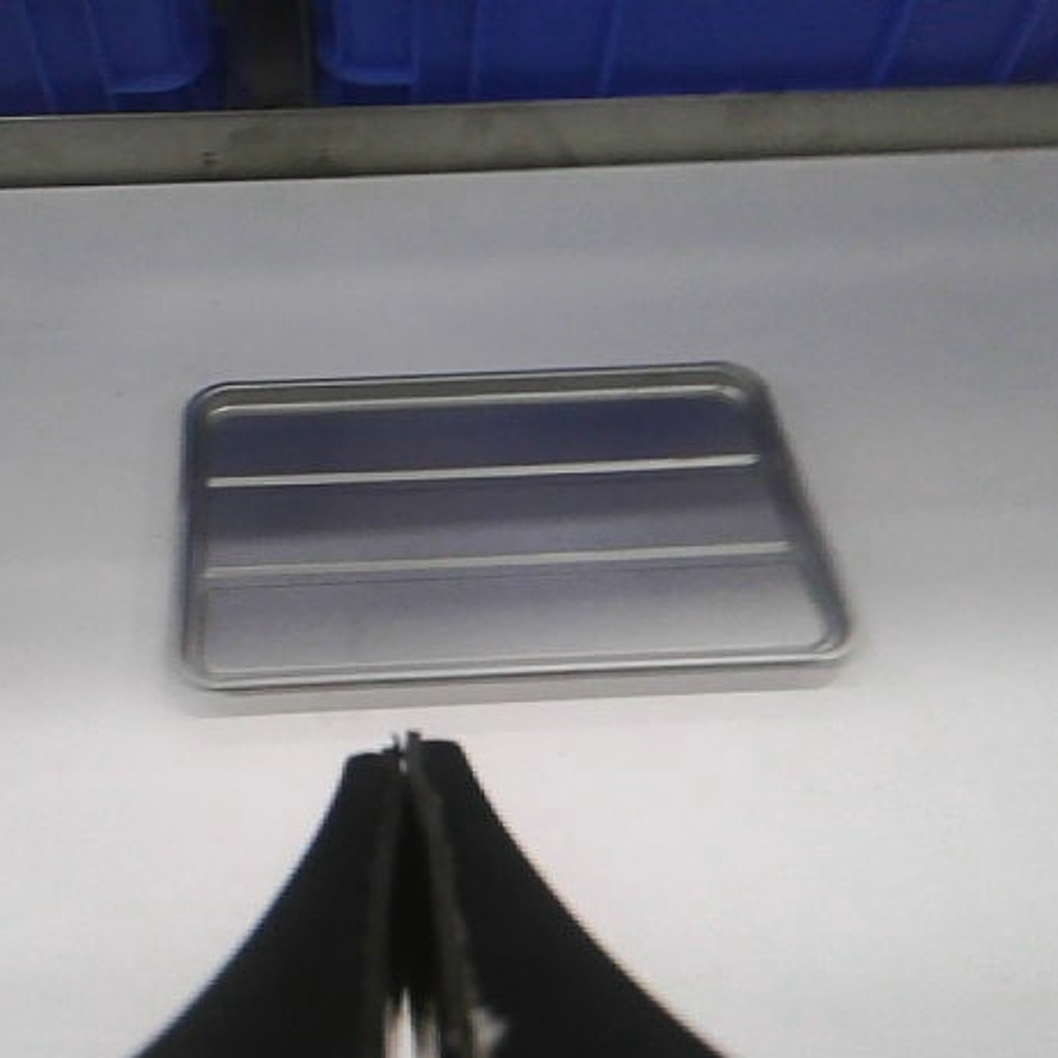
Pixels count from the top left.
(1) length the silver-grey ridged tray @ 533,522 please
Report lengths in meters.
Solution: My estimate is 0.233 meters.
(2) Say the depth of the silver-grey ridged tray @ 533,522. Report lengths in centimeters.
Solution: I'd say 42.8 centimeters.
